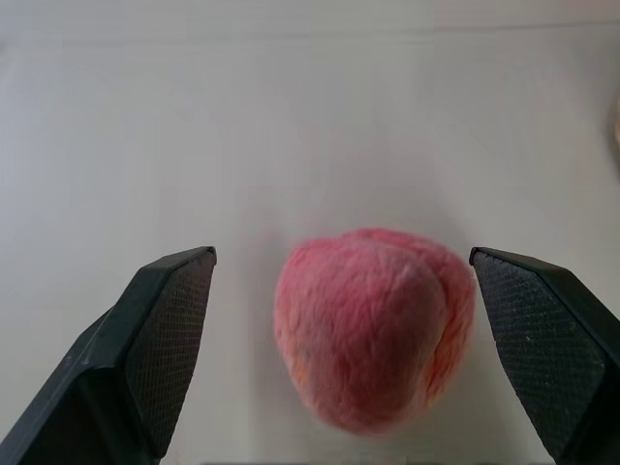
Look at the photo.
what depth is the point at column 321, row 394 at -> 0.094 meters.
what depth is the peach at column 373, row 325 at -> 0.088 meters.
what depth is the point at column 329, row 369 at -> 0.091 meters.
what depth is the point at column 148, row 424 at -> 0.063 meters.
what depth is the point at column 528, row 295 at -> 0.077 meters.
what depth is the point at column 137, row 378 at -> 0.060 meters.
